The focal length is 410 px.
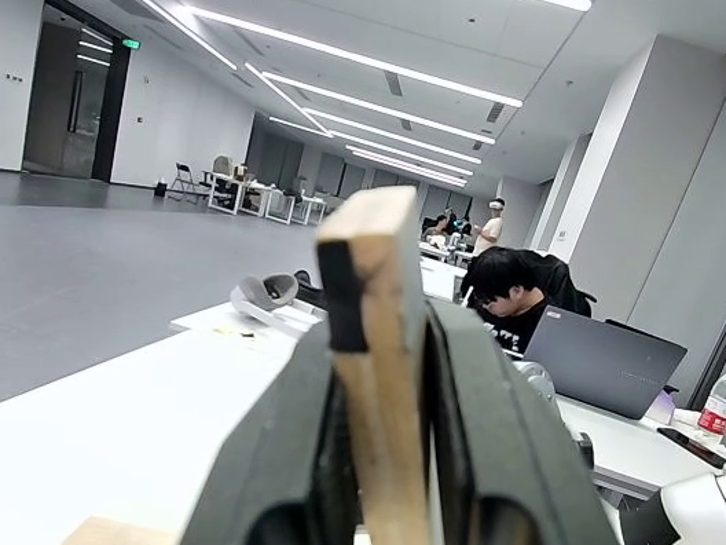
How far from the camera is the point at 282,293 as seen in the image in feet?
3.380

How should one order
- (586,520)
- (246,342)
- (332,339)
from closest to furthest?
1. (586,520)
2. (332,339)
3. (246,342)

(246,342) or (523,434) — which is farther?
(246,342)

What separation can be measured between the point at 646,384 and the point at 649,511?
970 millimetres

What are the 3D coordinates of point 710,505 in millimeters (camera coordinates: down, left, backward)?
(173, -257, -287)

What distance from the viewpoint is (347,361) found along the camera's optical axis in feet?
0.211

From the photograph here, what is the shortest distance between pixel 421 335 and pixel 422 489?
0.090 ft

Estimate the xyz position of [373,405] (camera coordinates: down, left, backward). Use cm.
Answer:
(2.2, -0.2, -6.6)

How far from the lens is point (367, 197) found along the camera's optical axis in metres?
0.074

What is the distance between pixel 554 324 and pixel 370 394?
114.9cm

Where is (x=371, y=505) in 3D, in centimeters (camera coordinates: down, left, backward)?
(4.3, -0.2, -7.4)

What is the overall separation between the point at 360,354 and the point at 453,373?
1.5 centimetres

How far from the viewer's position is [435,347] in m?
0.072

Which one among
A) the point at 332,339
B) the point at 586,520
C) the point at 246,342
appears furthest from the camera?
the point at 246,342

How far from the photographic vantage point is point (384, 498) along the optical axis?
7.3cm

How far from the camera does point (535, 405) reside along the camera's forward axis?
0.194 ft

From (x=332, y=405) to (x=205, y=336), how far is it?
0.827 metres

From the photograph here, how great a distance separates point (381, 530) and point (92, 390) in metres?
0.620

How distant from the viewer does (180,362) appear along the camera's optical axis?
2.298 ft

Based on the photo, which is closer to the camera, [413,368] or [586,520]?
[586,520]

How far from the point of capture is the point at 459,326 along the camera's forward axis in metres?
0.075

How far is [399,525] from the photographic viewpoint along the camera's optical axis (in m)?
0.075
